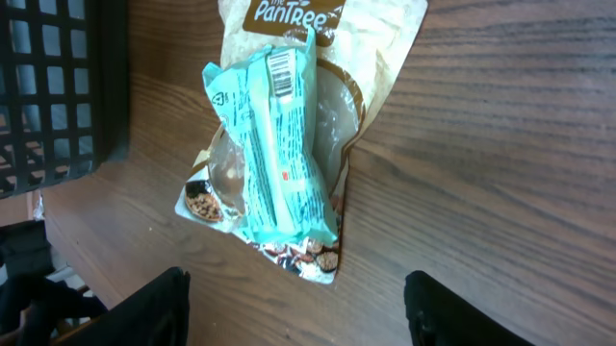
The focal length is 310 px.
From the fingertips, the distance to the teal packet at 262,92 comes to 4.7 in.
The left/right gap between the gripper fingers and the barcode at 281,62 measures 0.6 in left.
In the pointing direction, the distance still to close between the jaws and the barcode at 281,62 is 4.6 in.
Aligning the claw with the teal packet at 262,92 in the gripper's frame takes 1.0 in left and 1.5 in up.
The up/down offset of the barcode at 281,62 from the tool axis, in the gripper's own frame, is 2.1 in up.
